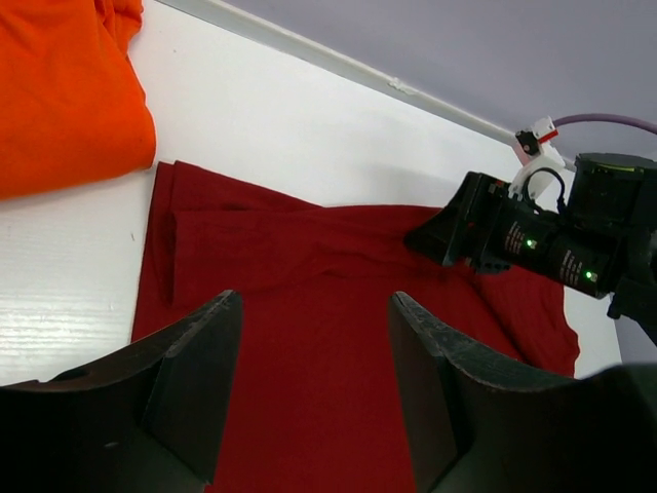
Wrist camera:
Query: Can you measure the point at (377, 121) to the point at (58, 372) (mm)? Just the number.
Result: 432
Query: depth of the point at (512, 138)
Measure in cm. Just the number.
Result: 70.6
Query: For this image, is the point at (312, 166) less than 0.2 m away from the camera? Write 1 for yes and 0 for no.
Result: 0
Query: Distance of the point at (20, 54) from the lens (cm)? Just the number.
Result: 26.7
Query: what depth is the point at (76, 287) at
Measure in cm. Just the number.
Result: 30.5
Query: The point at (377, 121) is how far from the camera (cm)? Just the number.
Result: 52.2
